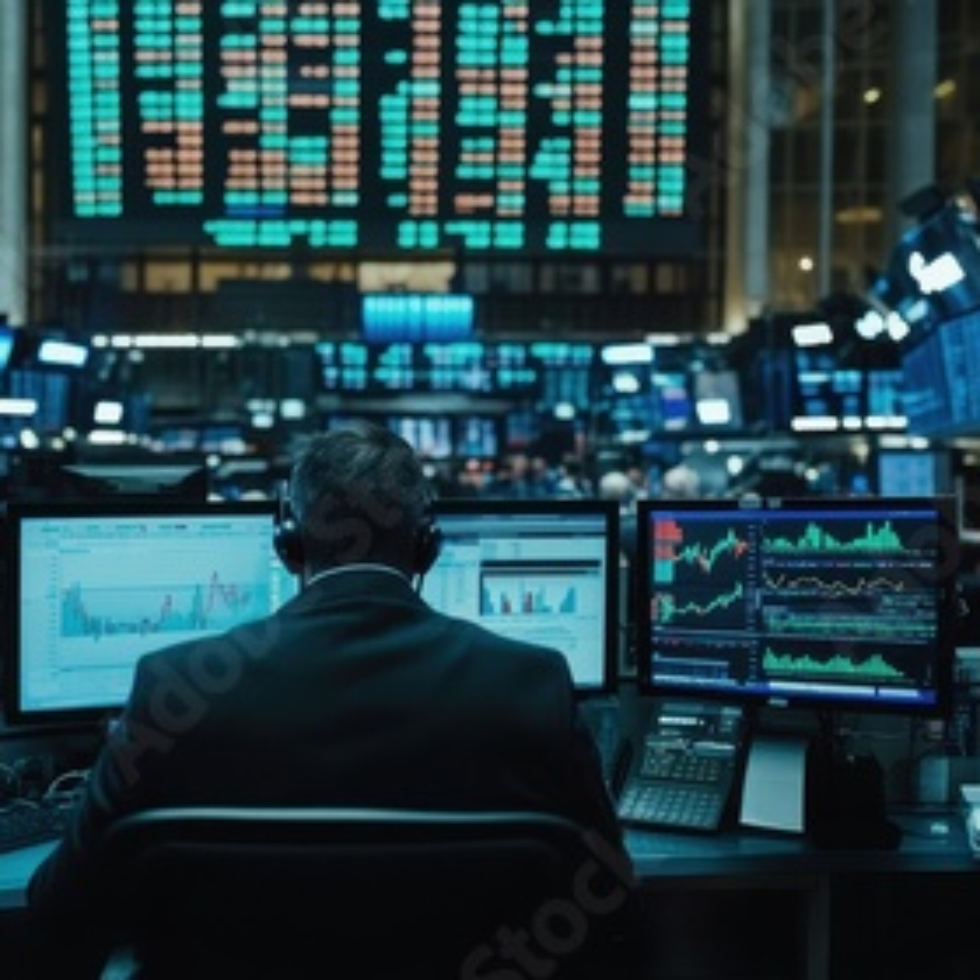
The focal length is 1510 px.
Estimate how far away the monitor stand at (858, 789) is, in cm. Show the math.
Edges: (831, 711), (831, 849)
True size ≈ 22.3 cm
Size in the image = 849 - 711 = 138 px
Depth = focal length * true size / size in the image = 1510 * 22.3 / 138 = 244.0 cm
